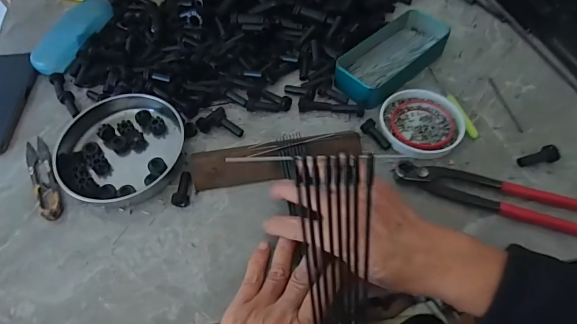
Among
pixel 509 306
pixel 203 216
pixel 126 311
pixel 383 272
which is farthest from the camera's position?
pixel 203 216

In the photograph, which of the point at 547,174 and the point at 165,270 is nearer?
the point at 165,270

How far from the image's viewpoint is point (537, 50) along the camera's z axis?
537mm

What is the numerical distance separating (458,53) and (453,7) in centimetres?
10.6

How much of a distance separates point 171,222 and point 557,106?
463 mm

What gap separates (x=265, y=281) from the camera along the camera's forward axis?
345 millimetres

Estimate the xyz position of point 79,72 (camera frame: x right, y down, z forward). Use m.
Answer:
(-0.286, -0.123, 0.507)

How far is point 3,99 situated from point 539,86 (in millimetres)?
712

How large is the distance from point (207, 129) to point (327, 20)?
228mm

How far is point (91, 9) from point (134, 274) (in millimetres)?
420

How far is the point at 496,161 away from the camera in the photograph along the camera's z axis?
0.437m

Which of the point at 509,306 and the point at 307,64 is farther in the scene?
the point at 307,64

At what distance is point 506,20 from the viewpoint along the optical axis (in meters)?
0.567

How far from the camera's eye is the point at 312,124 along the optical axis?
1.531 feet

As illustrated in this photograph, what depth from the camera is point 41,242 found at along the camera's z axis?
1.252ft

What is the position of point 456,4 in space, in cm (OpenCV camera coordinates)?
(25.1, -23.7, 59.2)

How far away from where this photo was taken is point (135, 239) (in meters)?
0.383

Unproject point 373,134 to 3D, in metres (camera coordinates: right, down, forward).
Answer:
(0.095, -0.031, 0.444)

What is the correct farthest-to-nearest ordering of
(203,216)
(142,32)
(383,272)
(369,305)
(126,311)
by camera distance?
(369,305)
(142,32)
(203,216)
(126,311)
(383,272)

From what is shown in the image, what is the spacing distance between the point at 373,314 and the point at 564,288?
89.9 centimetres

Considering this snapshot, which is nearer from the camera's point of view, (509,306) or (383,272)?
(509,306)

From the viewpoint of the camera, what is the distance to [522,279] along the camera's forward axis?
10.72 inches

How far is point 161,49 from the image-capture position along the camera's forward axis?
0.536 m
